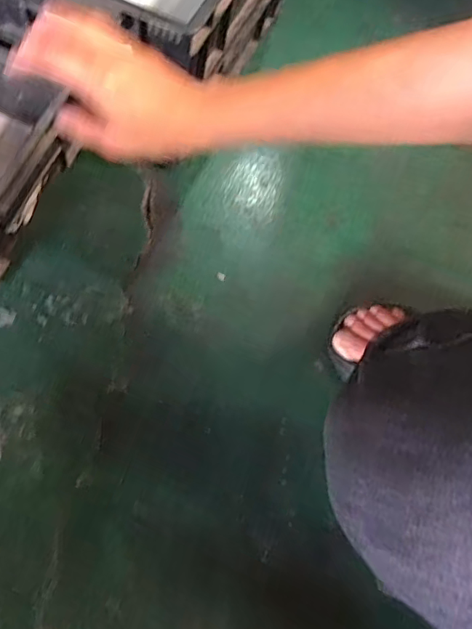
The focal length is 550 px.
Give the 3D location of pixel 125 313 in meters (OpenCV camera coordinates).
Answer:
(-0.126, -0.006, 0.596)

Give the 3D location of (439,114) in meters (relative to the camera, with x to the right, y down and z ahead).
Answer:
(0.120, -0.125, 0.342)

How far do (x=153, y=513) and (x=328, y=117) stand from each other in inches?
15.55

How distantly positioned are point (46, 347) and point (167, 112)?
0.319m

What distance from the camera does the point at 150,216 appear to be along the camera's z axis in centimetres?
62.6

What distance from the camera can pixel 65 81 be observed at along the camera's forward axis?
34.7 centimetres

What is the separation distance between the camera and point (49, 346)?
572 millimetres

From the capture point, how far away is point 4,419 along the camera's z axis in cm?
54.3

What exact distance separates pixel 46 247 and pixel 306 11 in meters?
0.499

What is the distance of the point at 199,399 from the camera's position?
578 millimetres

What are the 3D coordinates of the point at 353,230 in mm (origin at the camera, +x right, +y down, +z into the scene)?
(129, -105, 660)

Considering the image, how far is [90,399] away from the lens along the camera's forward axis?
0.560m

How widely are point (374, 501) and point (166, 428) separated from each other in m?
0.350

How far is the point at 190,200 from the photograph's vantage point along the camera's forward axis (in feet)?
2.082

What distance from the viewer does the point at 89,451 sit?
544 millimetres

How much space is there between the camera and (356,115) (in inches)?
13.68
